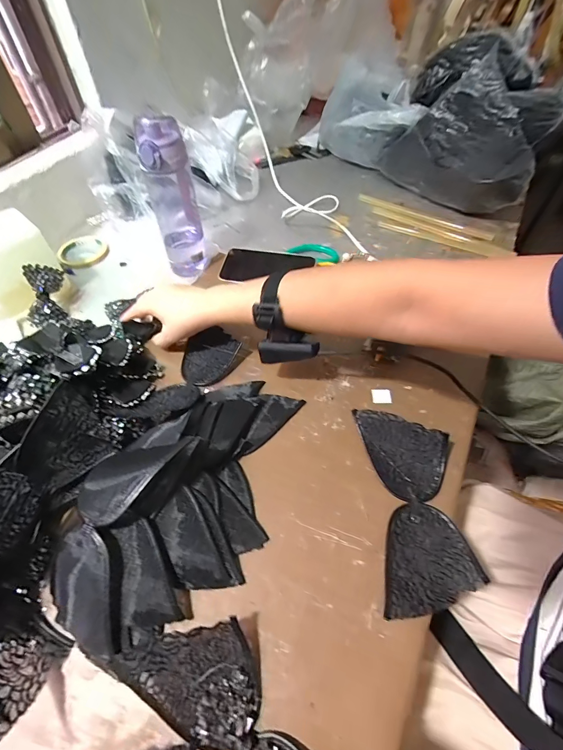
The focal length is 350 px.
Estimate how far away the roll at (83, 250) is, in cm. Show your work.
Opposite edges: (57, 259), (108, 246)
Actual span ≈ 10.0 cm
Apparent span = √((108 - 57)² + (259 - 246)²) = 53 px
Depth = focal length × actual span / apparent span = 350 × 10.0 / 53 = 66.0 cm
